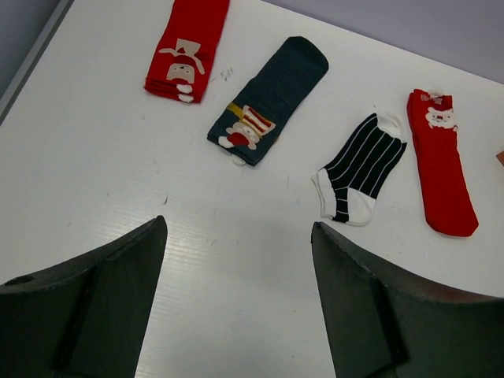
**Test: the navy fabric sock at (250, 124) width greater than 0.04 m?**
yes

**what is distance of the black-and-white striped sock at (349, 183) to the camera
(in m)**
0.436

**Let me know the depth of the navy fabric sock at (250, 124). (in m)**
0.434

